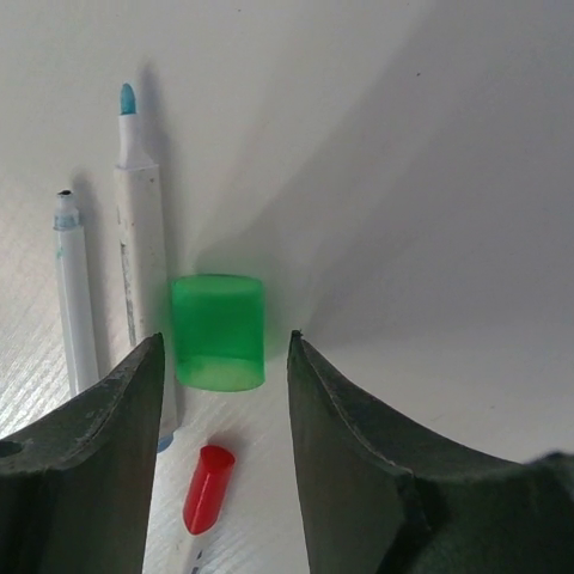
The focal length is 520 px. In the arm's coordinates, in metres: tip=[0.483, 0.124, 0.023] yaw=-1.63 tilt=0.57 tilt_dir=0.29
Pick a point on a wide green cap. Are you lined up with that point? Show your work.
Wide green cap: pixel (218, 331)
Where the gripper would land: (226, 345)
Offset right in the image ≈ -0.001 m
Offset up in the image ≈ 0.005 m
Image right, in the arm's axes = (cos(yaw), sin(yaw)) = (cos(-1.63), sin(-1.63)) = (-0.059, -0.998)
Image up, in the arm's axes = (-sin(yaw), cos(yaw)) = (0.998, -0.059)
Move = offset right · image right + offset up · image up = -0.001 · (-0.059, -0.998) + 0.005 · (0.998, -0.059) = (0.005, 0.001) m
New position = tip + move = (0.483, 0.124) + (0.005, 0.001) = (0.488, 0.125) m
Length of the move = √(0.005² + 0.001²) = 0.005 m
Lined up (within 0.02 m)? 0.005 < 0.02, so yes
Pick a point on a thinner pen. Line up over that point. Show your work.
Thinner pen: pixel (73, 300)
Where the gripper would land: (226, 345)
Offset right in the image ≈ -0.048 m
Offset up in the image ≈ 0.009 m
Image right, in the arm's axes = (cos(yaw), sin(yaw)) = (cos(-1.63), sin(-1.63)) = (-0.059, -0.998)
Image up, in the arm's axes = (-sin(yaw), cos(yaw)) = (0.998, -0.059)
Move = offset right · image right + offset up · image up = -0.048 · (-0.059, -0.998) + 0.009 · (0.998, -0.059) = (0.012, 0.047) m
New position = tip + move = (0.483, 0.124) + (0.012, 0.047) = (0.495, 0.171) m
Length of the move = √(0.012² + 0.047²) = 0.049 m
Lined up before the move (within 0.02 m)? 0.049 ≥ 0.02, so no
